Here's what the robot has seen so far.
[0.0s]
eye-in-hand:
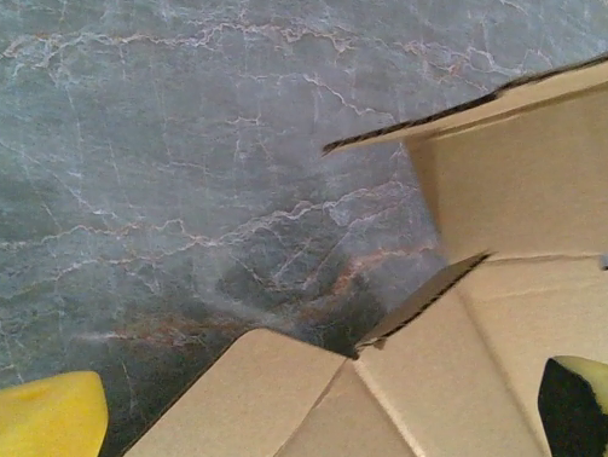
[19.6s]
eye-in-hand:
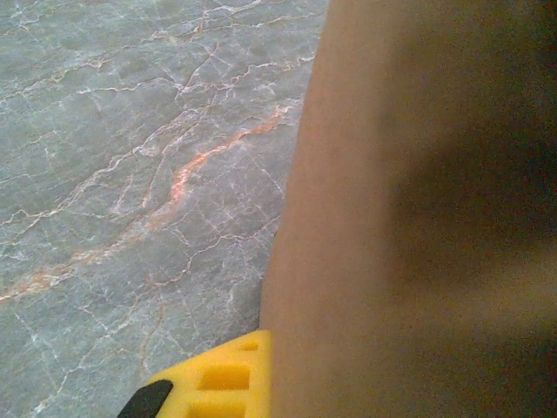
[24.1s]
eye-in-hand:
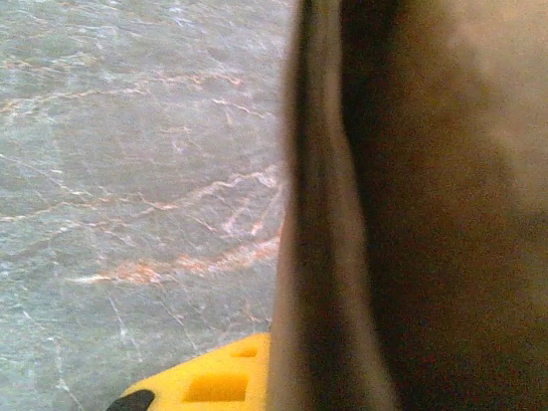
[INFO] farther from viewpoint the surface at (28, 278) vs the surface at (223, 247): the surface at (223, 247)
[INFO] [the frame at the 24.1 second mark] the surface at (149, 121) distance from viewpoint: 19.7 cm
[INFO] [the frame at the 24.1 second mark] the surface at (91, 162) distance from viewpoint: 17.5 cm
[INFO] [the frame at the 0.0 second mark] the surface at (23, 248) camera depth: 13.7 cm
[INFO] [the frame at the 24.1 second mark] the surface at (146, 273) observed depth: 16.2 cm
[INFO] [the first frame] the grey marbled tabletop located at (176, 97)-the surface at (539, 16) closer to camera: the grey marbled tabletop located at (176, 97)
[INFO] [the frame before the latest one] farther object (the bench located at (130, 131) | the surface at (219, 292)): the bench located at (130, 131)
